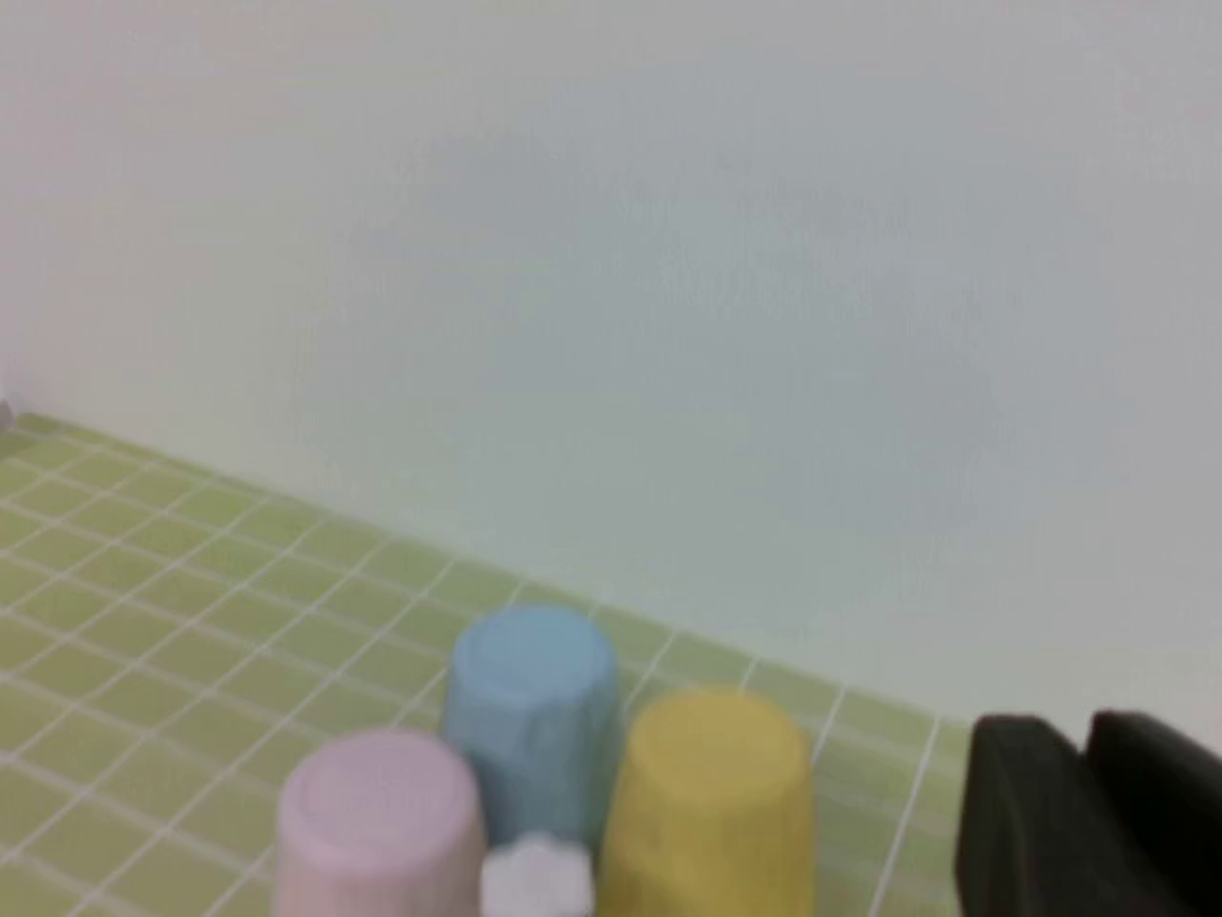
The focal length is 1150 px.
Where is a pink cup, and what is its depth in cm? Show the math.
Location: (380, 826)
Opposite edges: (277, 822), (482, 822)
Apparent size = 482 - 277 = 205 px
Actual size: about 6.0 cm
Distance from the camera = focal length * actual size / apparent size = 1150 * 6.0 / 205 = 33.7 cm
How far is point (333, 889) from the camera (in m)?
0.34
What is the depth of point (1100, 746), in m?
0.11
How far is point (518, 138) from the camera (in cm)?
56.5
